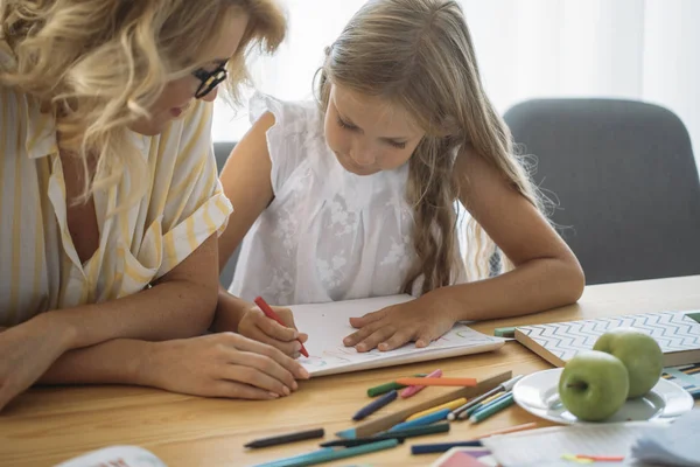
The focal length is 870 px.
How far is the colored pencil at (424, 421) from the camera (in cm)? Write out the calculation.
Edge pixels: (390, 430), (450, 410)
Actual size across the line of sight ≈ 6.7 cm
Size in the image = √((450 - 390)² + (430 - 410)²) = 63 px
Depth = focal length · actual size / size in the image = 870 · 6.7 / 63 = 92.5 cm
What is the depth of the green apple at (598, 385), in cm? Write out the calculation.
Edge pixels: (558, 385), (629, 385)
Actual size across the line of sight ≈ 7.4 cm
Size in the image = 629 - 558 = 71 px
Depth = focal length · actual size / size in the image = 870 · 7.4 / 71 = 90.7 cm
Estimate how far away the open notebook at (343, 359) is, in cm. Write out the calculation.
Edge pixels: (301, 364), (502, 338)
Actual size across the line of sight ≈ 27.0 cm
Size in the image = √((502 - 301)² + (364 - 338)²) = 203 px
Depth = focal length · actual size / size in the image = 870 · 27.0 / 203 = 115.7 cm
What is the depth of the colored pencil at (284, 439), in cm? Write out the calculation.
Edge pixels: (244, 446), (324, 432)
Actual size across the line of sight ≈ 8.3 cm
Size in the image = √((324 - 244)² + (446 - 432)²) = 81 px
Depth = focal length · actual size / size in the image = 870 · 8.3 / 81 = 89.1 cm
